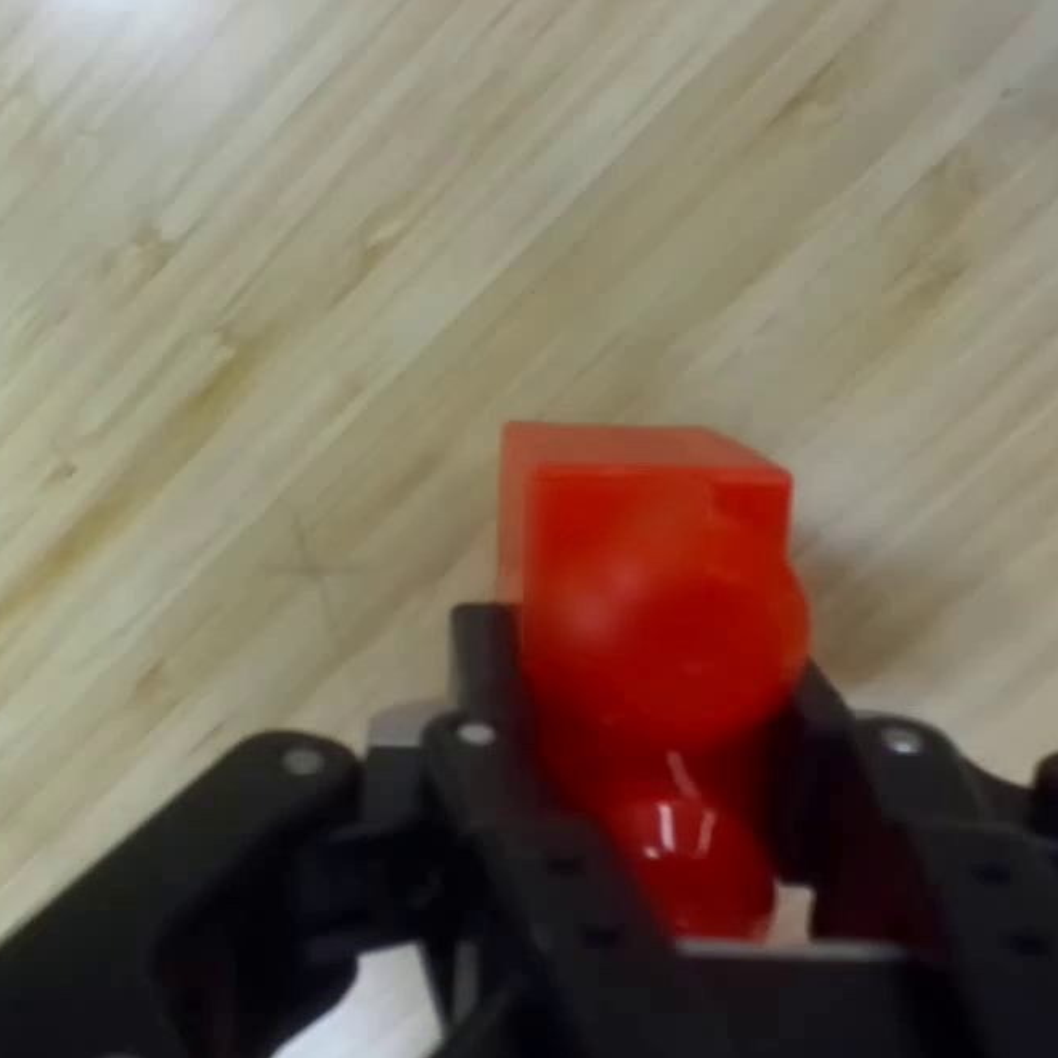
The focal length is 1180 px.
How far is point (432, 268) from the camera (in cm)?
19.0
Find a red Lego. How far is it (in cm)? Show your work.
Position in the image: (652, 561)
Edges: (523, 678), (793, 685)
Apparent size = √((793 - 523)² + (685 - 678)²) = 270 px
Physical size ≈ 3.2 cm
Depth = focal length × physical size / apparent size = 1180 × 3.2 / 270 = 14.0 cm
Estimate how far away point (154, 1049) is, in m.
0.084
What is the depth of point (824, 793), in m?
0.135
